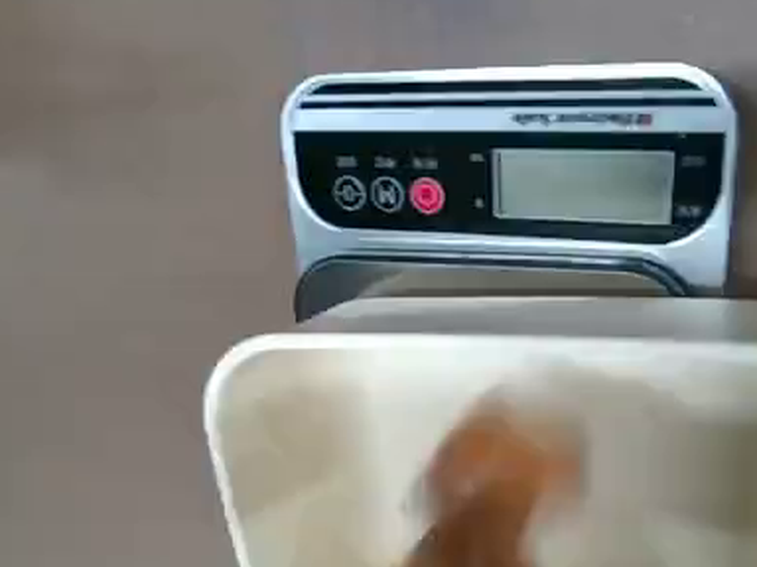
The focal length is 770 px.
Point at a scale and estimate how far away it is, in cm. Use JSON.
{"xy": [552, 180], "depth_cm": 23.5}
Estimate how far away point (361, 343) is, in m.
0.195
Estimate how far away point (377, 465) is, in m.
0.259
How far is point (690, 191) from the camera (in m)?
0.222
